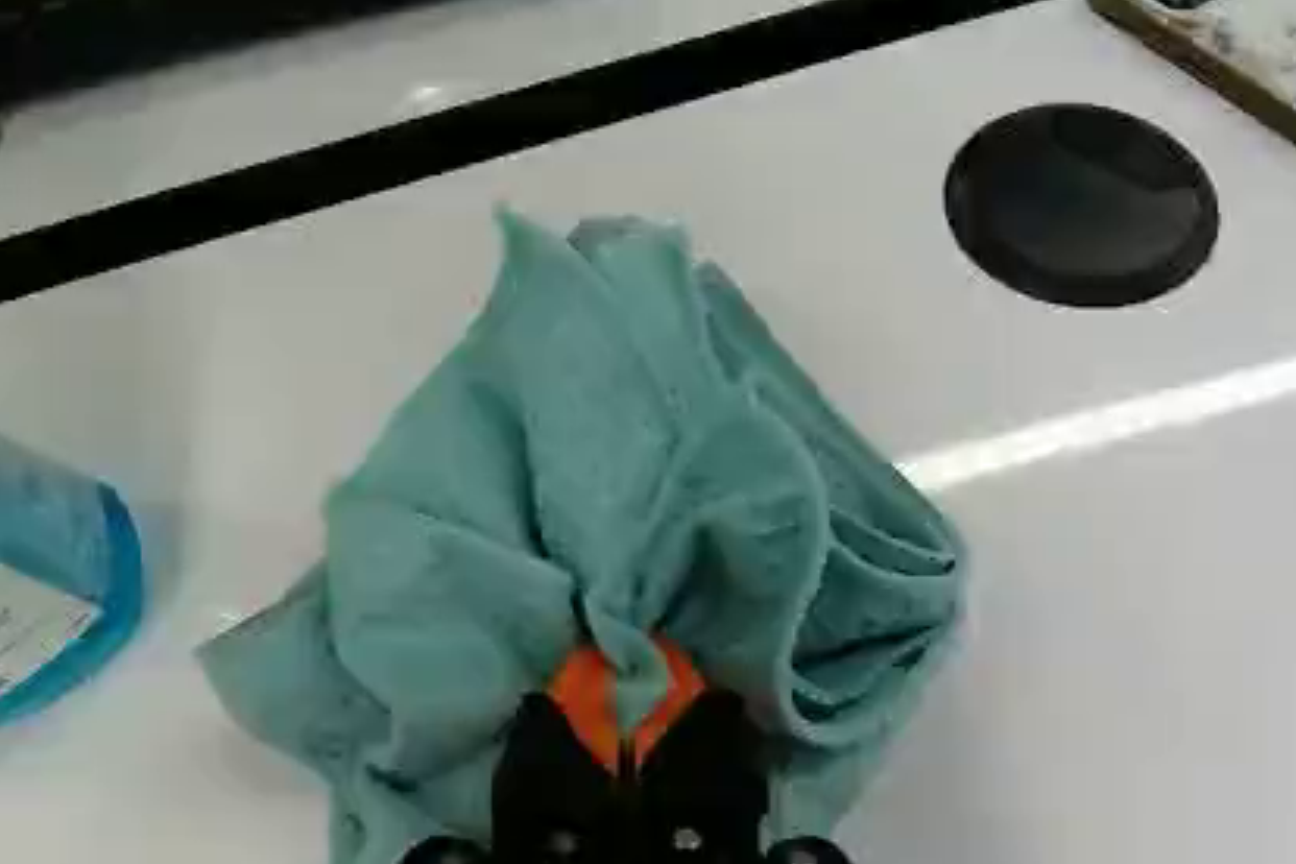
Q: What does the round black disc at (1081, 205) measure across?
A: Just about 0.090 m.
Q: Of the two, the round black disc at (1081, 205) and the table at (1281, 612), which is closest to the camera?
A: The table is closer.
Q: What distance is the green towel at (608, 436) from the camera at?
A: Around 0.154 m.
